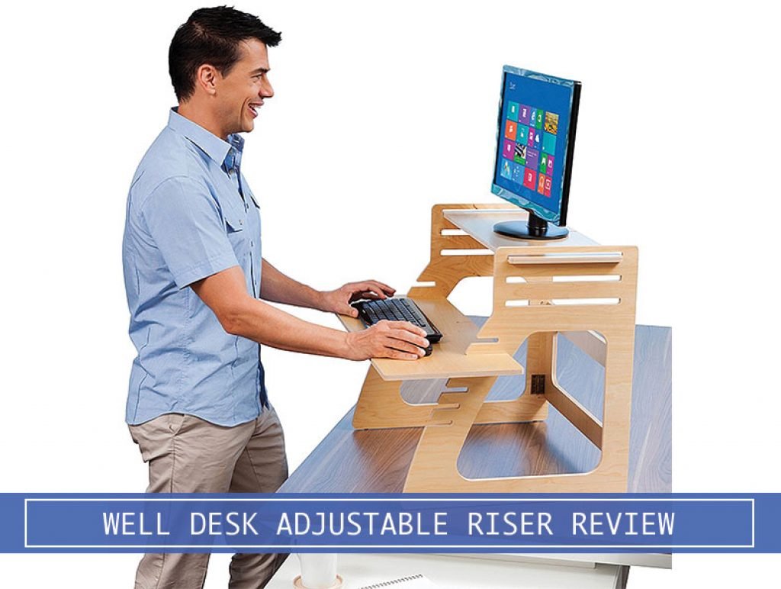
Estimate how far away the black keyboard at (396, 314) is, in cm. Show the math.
Edge pixels: (352, 306), (440, 332)
Real span ≈ 26.7 cm
Span in pixels = √((440 - 352)² + (332 - 306)²) = 92 px
Focal length ≈ 1200 px
Distance from the camera = focal length × real span / span in pixels = 1200 × 26.7 / 92 = 348.3 cm
